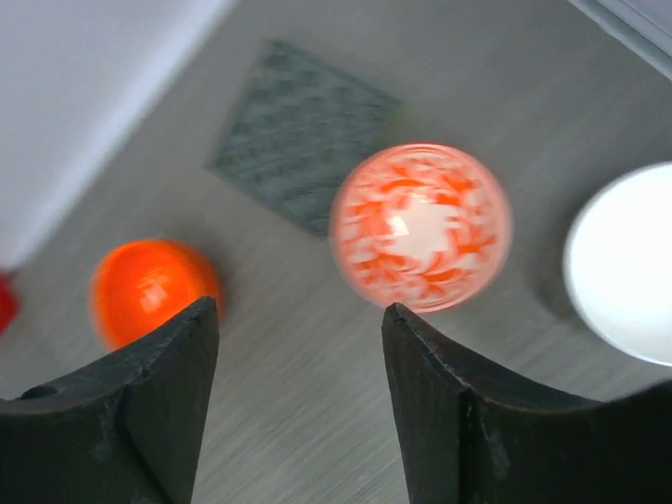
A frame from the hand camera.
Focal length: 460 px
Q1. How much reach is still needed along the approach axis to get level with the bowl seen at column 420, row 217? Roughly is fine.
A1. 16 centimeters.

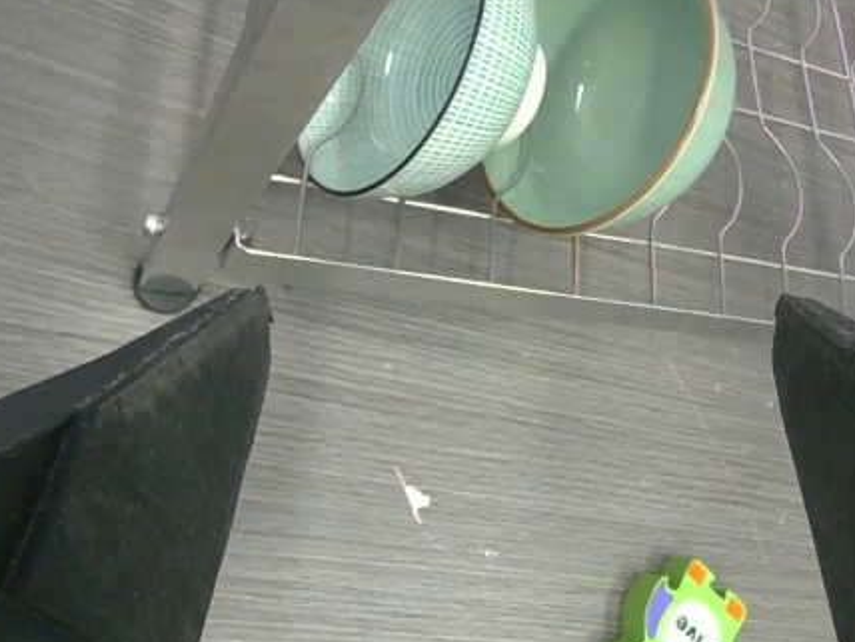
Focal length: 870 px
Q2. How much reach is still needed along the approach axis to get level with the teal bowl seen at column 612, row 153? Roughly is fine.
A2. 14 centimeters.

